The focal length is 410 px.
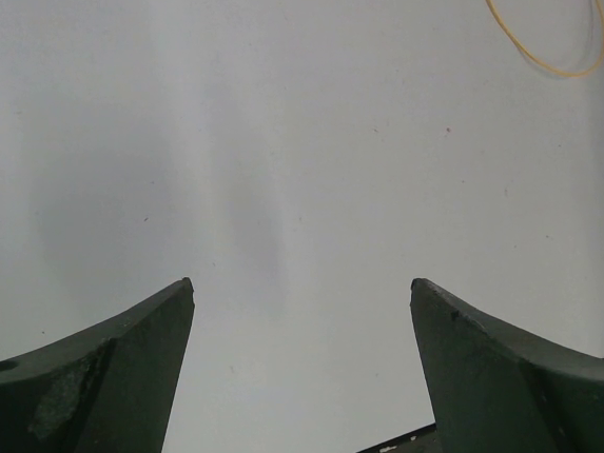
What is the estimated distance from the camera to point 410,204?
347mm

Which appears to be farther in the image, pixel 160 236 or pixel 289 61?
pixel 289 61

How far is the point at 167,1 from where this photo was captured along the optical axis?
291 millimetres

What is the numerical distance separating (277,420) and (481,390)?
257 millimetres

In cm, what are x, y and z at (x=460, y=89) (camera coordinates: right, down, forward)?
(13.9, -12.0, 36.2)

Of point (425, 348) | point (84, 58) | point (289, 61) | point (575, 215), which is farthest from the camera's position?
point (575, 215)

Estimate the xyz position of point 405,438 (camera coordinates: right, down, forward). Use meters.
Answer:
(0.088, 0.182, 0.345)

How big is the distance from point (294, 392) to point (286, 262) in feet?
0.33

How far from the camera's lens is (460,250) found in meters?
0.36

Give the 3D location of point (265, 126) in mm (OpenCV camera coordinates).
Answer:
(-28, -74, 311)

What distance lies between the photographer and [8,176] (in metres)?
0.26

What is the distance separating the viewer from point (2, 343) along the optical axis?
10.20 inches

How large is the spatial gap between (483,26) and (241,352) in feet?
1.14

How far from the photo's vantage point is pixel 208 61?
0.980 ft

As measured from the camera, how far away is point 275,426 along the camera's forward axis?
311 mm

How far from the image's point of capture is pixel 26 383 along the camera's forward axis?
0.202 feet

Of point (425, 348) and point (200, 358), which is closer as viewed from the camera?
point (425, 348)

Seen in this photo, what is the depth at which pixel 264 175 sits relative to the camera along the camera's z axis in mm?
310

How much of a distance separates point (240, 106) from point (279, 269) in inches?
4.88

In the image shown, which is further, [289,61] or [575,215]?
[575,215]

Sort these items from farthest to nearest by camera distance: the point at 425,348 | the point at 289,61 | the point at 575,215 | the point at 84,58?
the point at 575,215 > the point at 289,61 > the point at 84,58 > the point at 425,348

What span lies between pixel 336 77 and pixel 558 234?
10.33 inches

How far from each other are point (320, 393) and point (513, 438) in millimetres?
265
